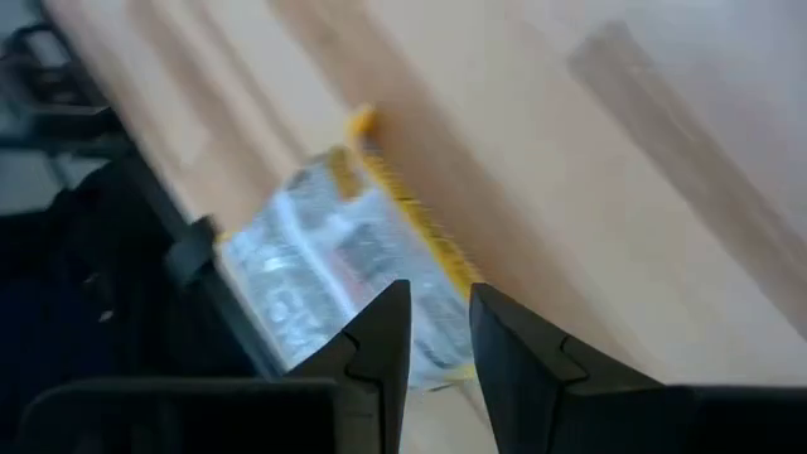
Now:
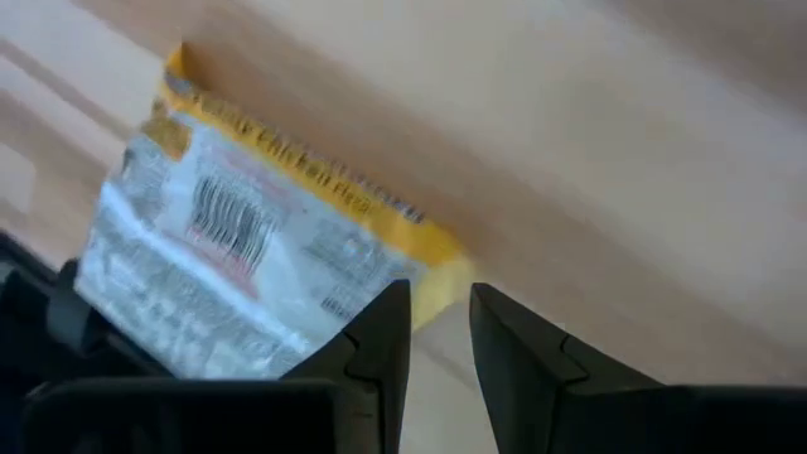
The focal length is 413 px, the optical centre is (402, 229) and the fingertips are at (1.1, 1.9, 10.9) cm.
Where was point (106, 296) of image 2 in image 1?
[242, 267]
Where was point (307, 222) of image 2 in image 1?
[424, 280]
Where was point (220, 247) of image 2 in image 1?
[353, 272]
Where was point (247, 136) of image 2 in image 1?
[405, 204]
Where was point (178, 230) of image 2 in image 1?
[327, 247]
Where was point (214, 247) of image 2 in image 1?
[350, 270]
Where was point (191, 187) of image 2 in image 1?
[351, 224]
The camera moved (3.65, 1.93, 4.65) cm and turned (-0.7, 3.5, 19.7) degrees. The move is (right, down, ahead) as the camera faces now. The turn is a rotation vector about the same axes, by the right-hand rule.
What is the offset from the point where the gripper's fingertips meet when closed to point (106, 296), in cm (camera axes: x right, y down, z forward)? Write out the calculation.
Same point in image 1: (242, 267)
Lens distortion: small
Corrected for the turn = (242, 267) rotated by (0.7, -3.5, -19.7) degrees = (235, 320)
Disparity in x = 235 - 106 = 129 px
Pixels from centre = 235 - 402 = -167 px
Depth = (focal length * move right - pixels from centre * move ahead) / disparity = (413 * 3.65 - (-167) * 4.65) / 129 = (1507.45 - (-776.55)) / 129 = 2284 / 129 = 17.7 cm
Right of the camera ~ -12.8 cm
Down from the camera ~ 3.0 cm
From the fingertips = (right, down, depth) - fingertips = (-12.8, 3.0, 17.7) - (1.1, 1.9, 10.9) = (-13.9, 1.1, 6.8) cm
Between the fingers? no
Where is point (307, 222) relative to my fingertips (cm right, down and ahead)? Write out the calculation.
Same point in image 1: (424, 280)
Lens distortion: small
Corrected for the turn = (424, 280) rotated by (0.7, -3.5, -19.7) degrees = (414, 269)
Disparity in x = 414 - 307 = 107 px
Pixels from centre = 414 - 402 = 12 px
Depth = (focal length * move right - pixels from centre * move ahead) / disparity = (413 * 3.65 - 12 * 4.65) / 107 = (1507.45 - 55.8) / 107 = 1451.65 / 107 = 13.6 cm
Right of the camera = (x - centre x) * depth / focal length = (307 - 402) * 13.6 / 413 = -3.1 cm
Down from the camera = (y - centre y) * depth / focal length = (222 - 229) * 13.6 / 413 = -0.2 cm
From the fingertips = (right, down, depth) - fingertips = (-3.1, -0.2, 13.6) - (1.1, 1.9, 10.9) = (-4.2, -2.1, 2.7) cm
Between the fingers? no
